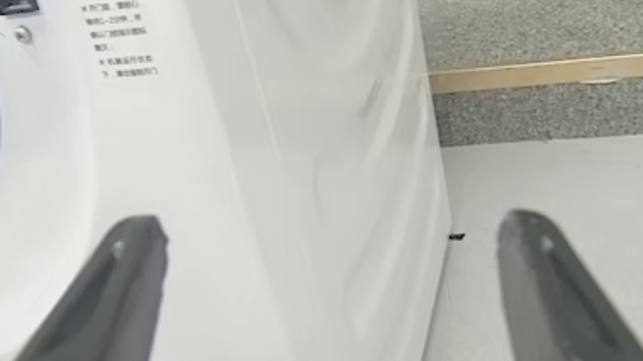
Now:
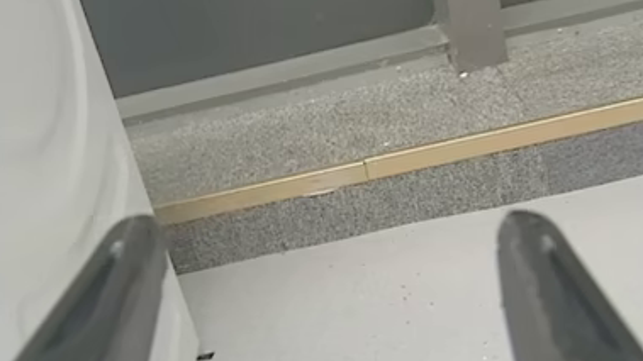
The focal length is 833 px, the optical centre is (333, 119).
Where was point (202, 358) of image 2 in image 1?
[453, 238]
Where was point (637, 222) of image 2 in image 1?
out of view
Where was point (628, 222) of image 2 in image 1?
out of view
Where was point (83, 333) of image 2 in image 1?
on the gripper
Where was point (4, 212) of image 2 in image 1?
[315, 57]
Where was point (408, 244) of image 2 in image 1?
out of view
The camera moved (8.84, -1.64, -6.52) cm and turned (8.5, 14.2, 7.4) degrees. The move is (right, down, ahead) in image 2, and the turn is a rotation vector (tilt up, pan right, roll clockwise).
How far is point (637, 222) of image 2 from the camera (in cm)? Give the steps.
In image 1: out of view, so can't triangulate
Estimated depth ≈ 106.6 cm
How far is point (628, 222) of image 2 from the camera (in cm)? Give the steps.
In image 1: out of view, so can't triangulate
Estimated depth ≈ 107.0 cm
